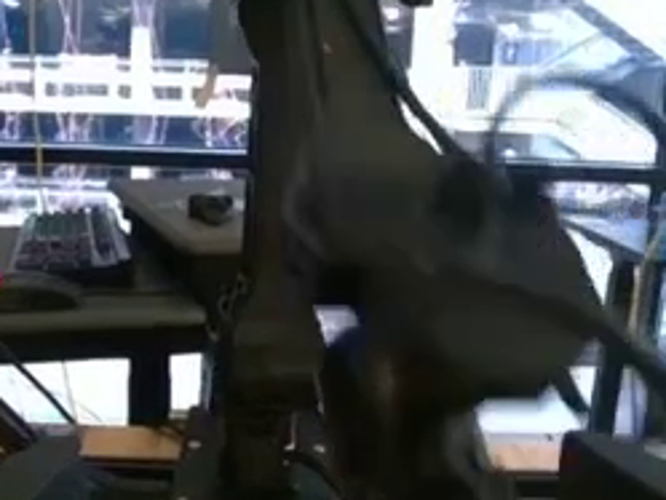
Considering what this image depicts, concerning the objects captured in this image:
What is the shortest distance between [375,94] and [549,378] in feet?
0.627

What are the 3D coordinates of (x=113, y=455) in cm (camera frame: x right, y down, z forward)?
(-18.1, 16.9, 68.9)

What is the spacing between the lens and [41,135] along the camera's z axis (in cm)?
327.4

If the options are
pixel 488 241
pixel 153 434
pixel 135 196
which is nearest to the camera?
pixel 488 241

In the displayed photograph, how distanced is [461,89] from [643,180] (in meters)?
0.805

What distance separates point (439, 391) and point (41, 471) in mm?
178

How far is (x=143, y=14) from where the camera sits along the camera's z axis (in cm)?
320.9

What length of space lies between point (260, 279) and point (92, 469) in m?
0.220

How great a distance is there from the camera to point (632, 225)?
251.5cm

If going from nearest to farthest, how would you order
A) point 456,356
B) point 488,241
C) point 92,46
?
point 456,356
point 488,241
point 92,46

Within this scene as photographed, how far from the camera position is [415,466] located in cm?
28.0

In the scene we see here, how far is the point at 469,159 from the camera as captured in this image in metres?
0.283

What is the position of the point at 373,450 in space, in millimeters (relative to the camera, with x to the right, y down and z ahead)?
(13, 68, 291)

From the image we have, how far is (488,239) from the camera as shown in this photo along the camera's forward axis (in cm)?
26.6

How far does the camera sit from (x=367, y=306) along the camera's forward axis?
0.890ft

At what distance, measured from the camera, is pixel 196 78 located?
3.279 meters

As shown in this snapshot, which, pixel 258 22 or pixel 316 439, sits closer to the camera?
pixel 258 22

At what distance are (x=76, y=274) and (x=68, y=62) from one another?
2433mm

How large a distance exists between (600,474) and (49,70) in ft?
11.139

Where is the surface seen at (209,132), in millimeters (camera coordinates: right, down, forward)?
(-477, -446, 3314)

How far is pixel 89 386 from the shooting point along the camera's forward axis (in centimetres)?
96.0

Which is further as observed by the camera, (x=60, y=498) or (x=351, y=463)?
(x=351, y=463)

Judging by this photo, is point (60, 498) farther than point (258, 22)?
No
